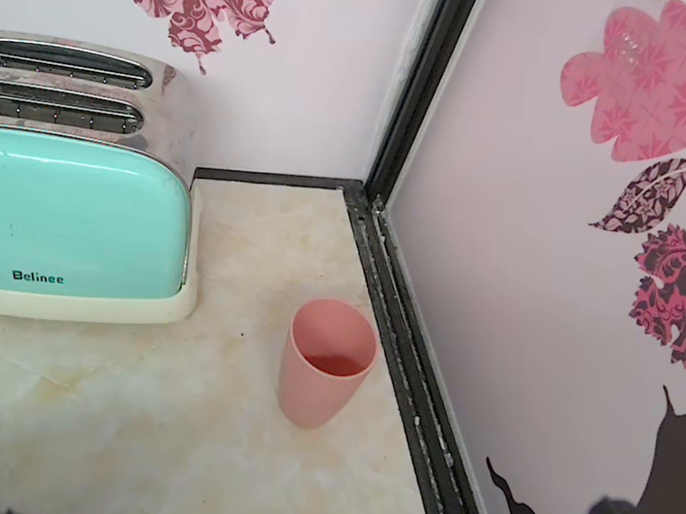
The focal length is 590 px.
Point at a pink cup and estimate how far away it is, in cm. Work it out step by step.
Pixel: (331, 350)
Opposite edges: (292, 421), (351, 305)
Apparent span = sqrt((351 - 292)^2 + (421 - 305)^2) = 130 px
True span ≈ 11.4 cm
Depth = focal length * true span / apparent span = 590 * 11.4 / 130 = 51.7 cm
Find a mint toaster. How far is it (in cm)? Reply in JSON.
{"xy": [32, 171], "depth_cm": 45.9}
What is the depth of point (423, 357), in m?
0.677
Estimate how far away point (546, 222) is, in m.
0.524
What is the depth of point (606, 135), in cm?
46.2
